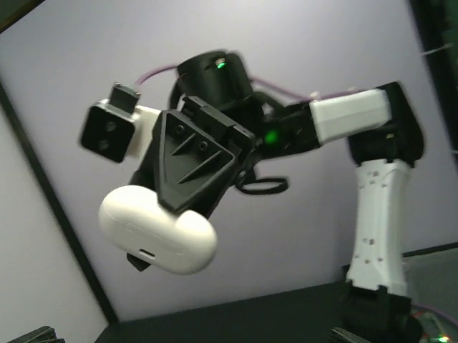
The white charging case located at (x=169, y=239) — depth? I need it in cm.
Somewhere near 15.8 cm.
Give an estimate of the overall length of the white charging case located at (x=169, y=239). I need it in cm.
I'd put the white charging case located at (x=169, y=239) at 6.4 cm.
